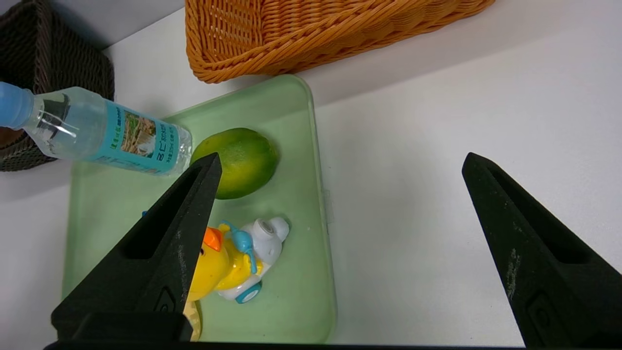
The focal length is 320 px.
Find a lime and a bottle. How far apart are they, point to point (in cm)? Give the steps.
Lime: pixel (245, 149), depth: about 28.2 cm
Bottle: pixel (83, 128), depth: about 26.4 cm
Difference across the image: about 13.4 cm
Depth difference = 28.2 - 26.4 = 1.8 cm
Distance = sqrt(difference across the image^2 + depth difference^2) = sqrt(13.4^2 + 1.8^2) = 13.5 cm
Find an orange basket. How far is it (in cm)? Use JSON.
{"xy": [251, 37], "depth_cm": 34.1}
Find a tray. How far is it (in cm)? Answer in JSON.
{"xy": [288, 316], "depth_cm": 28.9}
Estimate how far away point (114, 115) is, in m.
0.287
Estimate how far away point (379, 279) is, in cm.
26.5
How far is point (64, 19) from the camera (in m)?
0.431
